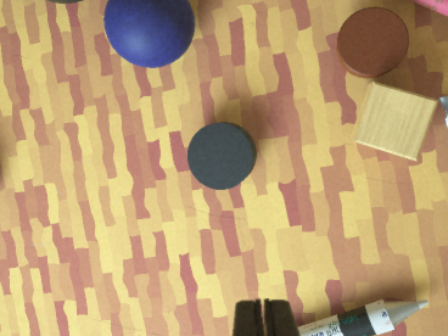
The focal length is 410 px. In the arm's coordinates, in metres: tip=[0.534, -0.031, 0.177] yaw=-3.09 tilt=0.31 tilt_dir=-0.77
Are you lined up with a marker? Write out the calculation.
Marker: at (356, 324)
Spot straight below the gripper: (298, 192)
Error right in the picture ≈ 0.035 m
Error up in the picture ≈ -0.078 m
Picture right, in the arm's axes = (cos(yaw), sin(yaw)) = (cos(-3.09), sin(-3.09)) = (-0.999, -0.052)
Picture up, in the arm's axes = (-sin(yaw), cos(yaw)) = (0.052, -0.999)
Move = error right × picture right + error up × picture up = 0.035 × (-0.999, -0.052) + (-0.078) × (0.052, -0.999) = (-0.039, 0.076) m
Target = tip + move = (0.534, -0.031) + (-0.039, 0.076) = (0.495, 0.045) m
Length of the move = √((-0.039)² + 0.076²) = 0.085 m
Lined up (within 0.02 m)? 0.085 ≥ 0.02, so no
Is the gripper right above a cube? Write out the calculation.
Cube: at (393, 119)
Spot straight below the gripper: (298, 192)
Error right in the picture ≈ 0.056 m
Error up in the picture ≈ 0.049 m
Picture right, in the arm's axes = (cos(yaw), sin(yaw)) = (cos(-3.09), sin(-3.09)) = (-0.999, -0.052)
Picture up, in the arm's axes = (-sin(yaw), cos(yaw)) = (0.052, -0.999)
Move = error right × picture right + error up × picture up = 0.056 × (-0.999, -0.052) + 0.049 × (0.052, -0.999) = (-0.053, -0.052) m
Target = tip + move = (0.534, -0.031) + (-0.053, -0.052) = (0.481, -0.083) m
Length of the move = √((-0.053)² + (-0.052)²) = 0.074 m
Lined up (within 0.02 m)? 0.074 ≥ 0.02, so no
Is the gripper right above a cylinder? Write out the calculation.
Cylinder: at (371, 43)
Spot straight below the gripper: (298, 192)
Error right in the picture ≈ 0.045 m
Error up in the picture ≈ 0.093 m
Picture right, in the arm's axes = (cos(yaw), sin(yaw)) = (cos(-3.09), sin(-3.09)) = (-0.999, -0.052)
Picture up, in the arm's axes = (-sin(yaw), cos(yaw)) = (0.052, -0.999)
Move = error right × picture right + error up × picture up = 0.045 × (-0.999, -0.052) + 0.093 × (0.052, -0.999) = (-0.040, -0.095) m
Target = tip + move = (0.534, -0.031) + (-0.040, -0.095) = (0.494, -0.126) m
Length of the move = √((-0.040)² + (-0.095)²) = 0.103 m
Lined up (within 0.02 m)? 0.103 ≥ 0.02, so no
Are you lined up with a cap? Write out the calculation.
Cap: at (222, 155)
Spot straight below the gripper: (298, 192)
Error right in the picture ≈ -0.048 m
Error up in the picture ≈ 0.026 m
Picture right, in the arm's axes = (cos(yaw), sin(yaw)) = (cos(-3.09), sin(-3.09)) = (-0.999, -0.052)
Picture up, in the arm's axes = (-sin(yaw), cos(yaw)) = (0.052, -0.999)
Move = error right × picture right + error up × picture up = -0.048 × (-0.999, -0.052) + 0.026 × (0.052, -0.999) = (0.049, -0.023) m
Target = tip + move = (0.534, -0.031) + (0.049, -0.023) = (0.583, -0.054) m
Length of the move = √(0.049² + (-0.023)²) = 0.054 m
Lined up (within 0.02 m)? 0.054 ≥ 0.02, so no
